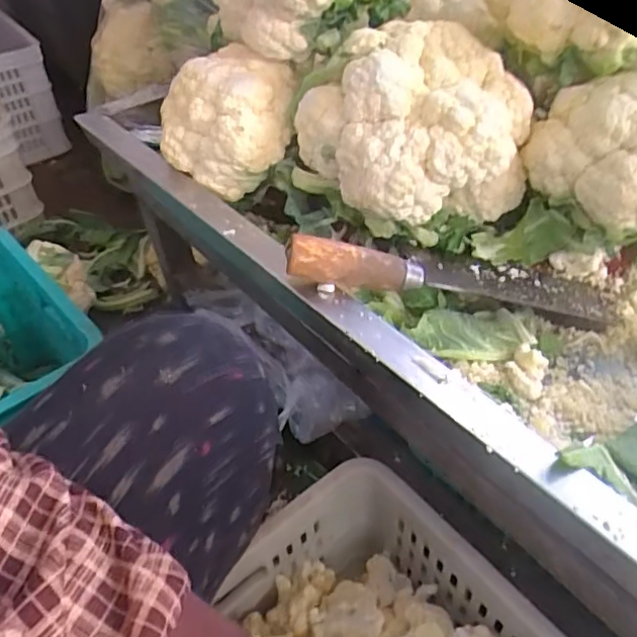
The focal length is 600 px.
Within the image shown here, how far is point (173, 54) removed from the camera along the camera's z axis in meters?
1.017

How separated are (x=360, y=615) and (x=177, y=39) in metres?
0.876

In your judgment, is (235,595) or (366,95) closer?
(366,95)

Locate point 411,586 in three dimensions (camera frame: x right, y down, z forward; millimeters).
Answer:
(78, 225, 506)

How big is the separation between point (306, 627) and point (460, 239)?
14.11 inches

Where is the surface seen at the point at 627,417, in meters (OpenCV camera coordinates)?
(0.224, 0.071, 0.438)

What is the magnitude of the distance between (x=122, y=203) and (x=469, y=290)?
4.214ft

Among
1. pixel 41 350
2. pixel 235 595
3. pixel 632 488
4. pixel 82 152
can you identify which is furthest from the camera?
pixel 82 152

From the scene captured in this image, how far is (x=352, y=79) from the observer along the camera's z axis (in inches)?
18.37

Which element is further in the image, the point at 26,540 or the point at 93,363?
the point at 93,363

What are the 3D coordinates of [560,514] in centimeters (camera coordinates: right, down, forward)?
(12.7, 10.3, 31.7)

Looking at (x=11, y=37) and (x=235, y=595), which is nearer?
(x=235, y=595)

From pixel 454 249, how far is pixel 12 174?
1.001 m

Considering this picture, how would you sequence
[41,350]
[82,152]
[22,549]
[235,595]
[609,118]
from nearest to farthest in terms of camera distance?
[22,549] → [609,118] → [235,595] → [41,350] → [82,152]

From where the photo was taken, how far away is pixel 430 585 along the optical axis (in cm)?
50.1

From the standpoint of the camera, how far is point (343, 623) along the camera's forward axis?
51.6 centimetres

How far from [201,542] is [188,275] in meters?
0.539

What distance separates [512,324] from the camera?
18.54 inches

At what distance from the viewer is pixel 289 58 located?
0.512 m

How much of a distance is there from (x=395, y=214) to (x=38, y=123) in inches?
49.84

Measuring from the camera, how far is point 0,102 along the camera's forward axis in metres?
1.381

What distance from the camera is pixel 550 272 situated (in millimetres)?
496

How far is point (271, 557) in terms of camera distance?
20.48 inches
